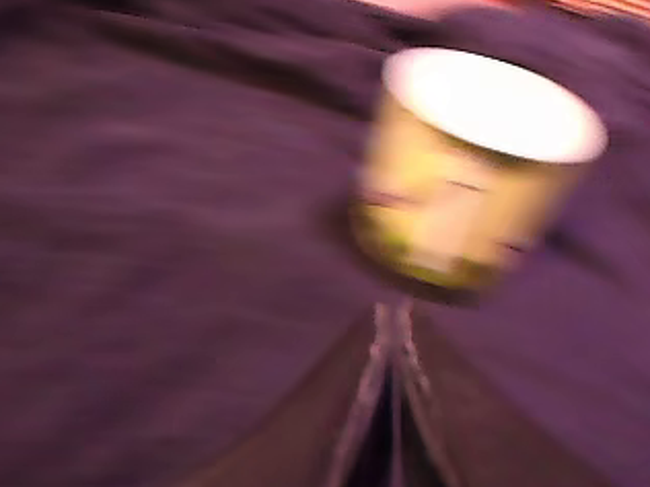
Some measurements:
Would you say the cup is wider than 20 centimeters? Return a boolean. Answer: False
Which direction, right or left, would a robot push the cup to get it to the dark cloth located at [25, 249]? Answer: Left
in the photo, does the dark cloth located at [25, 249] have to go down or up to get to the cup? Answer: Up
